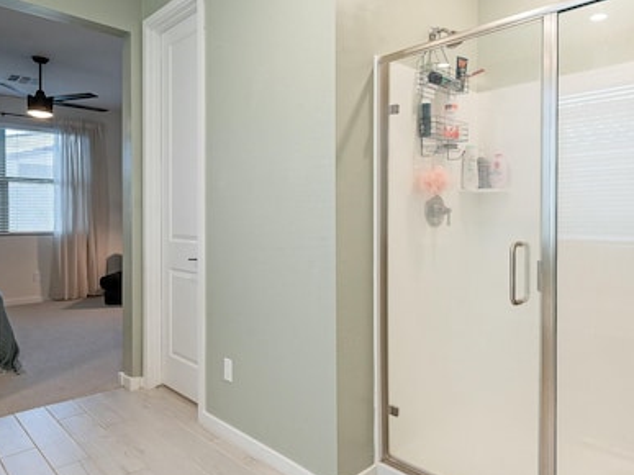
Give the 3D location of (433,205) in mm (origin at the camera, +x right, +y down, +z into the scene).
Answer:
(582, -159, 2289)

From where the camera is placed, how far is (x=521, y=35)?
1.83m

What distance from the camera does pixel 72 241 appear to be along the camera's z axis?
6.93m

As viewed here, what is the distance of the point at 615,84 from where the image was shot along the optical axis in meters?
1.85

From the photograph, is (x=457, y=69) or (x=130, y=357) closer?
(x=457, y=69)

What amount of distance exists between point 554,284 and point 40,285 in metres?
6.89

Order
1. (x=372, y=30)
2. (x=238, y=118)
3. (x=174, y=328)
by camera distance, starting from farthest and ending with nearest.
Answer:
(x=174, y=328) > (x=238, y=118) > (x=372, y=30)

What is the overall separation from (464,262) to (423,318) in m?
0.37

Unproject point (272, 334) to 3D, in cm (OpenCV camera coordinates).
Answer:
(-19, 45, 228)

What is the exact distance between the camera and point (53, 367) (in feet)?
12.8

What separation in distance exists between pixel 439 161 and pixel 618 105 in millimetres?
809

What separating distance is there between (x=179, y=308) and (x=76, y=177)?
4530 mm

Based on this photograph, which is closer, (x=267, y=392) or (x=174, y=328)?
(x=267, y=392)

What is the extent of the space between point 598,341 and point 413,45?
1.60m

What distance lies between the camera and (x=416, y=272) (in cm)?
223

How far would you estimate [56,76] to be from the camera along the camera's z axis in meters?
5.54

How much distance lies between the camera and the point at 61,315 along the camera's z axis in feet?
19.4

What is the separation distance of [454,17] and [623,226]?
1380 millimetres

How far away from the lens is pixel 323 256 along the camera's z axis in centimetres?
200

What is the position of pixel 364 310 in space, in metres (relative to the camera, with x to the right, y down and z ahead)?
(0.22, 0.32, 2.08)

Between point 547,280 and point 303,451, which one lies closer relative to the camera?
point 547,280

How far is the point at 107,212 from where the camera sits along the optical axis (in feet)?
24.0

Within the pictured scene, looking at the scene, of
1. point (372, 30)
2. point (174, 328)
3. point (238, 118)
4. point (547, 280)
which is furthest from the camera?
point (174, 328)
